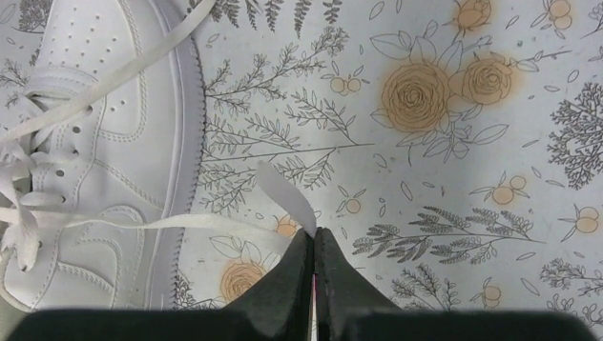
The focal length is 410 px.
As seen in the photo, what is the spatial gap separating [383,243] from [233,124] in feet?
0.418

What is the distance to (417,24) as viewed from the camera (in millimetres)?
245

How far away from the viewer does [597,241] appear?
0.224m

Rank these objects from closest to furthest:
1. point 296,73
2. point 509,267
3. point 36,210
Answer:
1. point 36,210
2. point 509,267
3. point 296,73

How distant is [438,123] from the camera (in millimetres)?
245

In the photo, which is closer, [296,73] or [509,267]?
[509,267]

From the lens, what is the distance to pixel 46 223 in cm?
21.5

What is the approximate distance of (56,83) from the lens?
0.774 feet

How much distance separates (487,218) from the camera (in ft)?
0.789

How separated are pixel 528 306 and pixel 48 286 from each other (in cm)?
26.7

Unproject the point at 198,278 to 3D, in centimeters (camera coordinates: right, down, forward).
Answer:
(-7.4, 7.9, 30.0)

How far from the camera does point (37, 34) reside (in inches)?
12.81

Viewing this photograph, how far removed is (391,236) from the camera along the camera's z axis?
258 millimetres

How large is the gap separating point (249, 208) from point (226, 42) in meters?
0.112

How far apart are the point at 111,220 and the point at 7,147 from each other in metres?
0.063

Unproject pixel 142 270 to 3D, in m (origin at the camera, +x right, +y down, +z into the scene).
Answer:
(-0.098, 0.062, 0.256)
